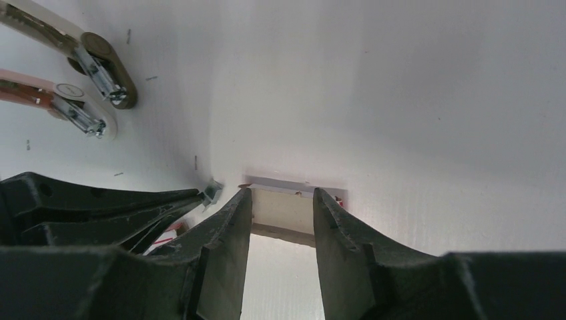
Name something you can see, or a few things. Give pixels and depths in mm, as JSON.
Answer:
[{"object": "stapler", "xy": [80, 87], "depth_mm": 275}, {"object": "open cardboard tray", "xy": [288, 208], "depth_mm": 216}]

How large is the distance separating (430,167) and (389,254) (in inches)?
4.97

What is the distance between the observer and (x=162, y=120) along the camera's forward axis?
246mm

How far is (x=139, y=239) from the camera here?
20.4 cm

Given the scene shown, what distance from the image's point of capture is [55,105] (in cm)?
26.1

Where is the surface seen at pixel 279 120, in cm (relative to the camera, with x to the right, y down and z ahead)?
(-0.5, -2.9, 20.7)

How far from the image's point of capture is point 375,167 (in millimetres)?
188

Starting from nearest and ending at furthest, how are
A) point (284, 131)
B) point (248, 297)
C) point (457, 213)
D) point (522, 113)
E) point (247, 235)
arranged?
point (247, 235) → point (522, 113) → point (457, 213) → point (284, 131) → point (248, 297)

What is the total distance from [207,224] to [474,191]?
6.19 inches

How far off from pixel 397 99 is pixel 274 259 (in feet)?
0.493

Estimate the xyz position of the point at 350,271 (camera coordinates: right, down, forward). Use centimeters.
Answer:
(1.5, 2.6, 6.8)

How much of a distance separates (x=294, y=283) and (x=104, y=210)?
0.477ft

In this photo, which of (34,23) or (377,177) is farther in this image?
(34,23)

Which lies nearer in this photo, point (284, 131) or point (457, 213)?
point (457, 213)

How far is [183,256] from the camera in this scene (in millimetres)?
68

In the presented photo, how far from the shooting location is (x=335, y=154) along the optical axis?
19.6 cm

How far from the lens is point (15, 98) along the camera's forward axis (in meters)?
0.243

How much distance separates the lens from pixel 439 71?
0.541 feet
